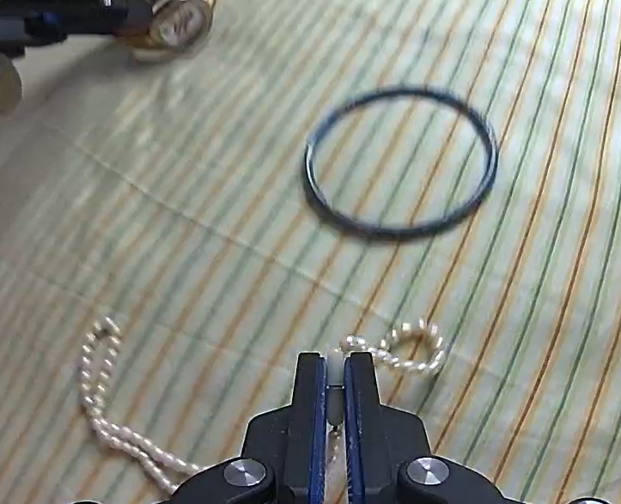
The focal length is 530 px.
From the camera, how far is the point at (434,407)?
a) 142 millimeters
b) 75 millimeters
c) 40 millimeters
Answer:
a)
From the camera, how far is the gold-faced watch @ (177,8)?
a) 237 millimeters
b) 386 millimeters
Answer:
a)
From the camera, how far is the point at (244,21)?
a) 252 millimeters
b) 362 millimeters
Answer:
a)
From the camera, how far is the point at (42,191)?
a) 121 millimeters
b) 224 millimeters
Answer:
b)
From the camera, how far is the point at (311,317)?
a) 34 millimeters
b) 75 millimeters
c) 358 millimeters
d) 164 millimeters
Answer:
d)
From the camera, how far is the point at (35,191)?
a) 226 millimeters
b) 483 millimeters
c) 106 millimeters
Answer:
a)
